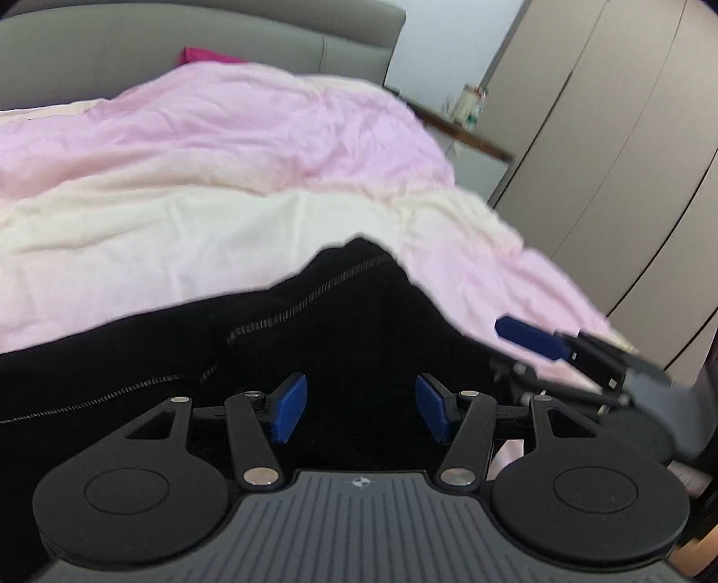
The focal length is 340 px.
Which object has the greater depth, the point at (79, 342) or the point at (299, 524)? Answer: point at (79, 342)
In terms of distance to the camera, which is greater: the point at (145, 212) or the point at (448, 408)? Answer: point at (145, 212)
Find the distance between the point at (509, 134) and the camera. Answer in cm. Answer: 151.6
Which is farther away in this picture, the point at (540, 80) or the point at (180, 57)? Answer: point at (540, 80)
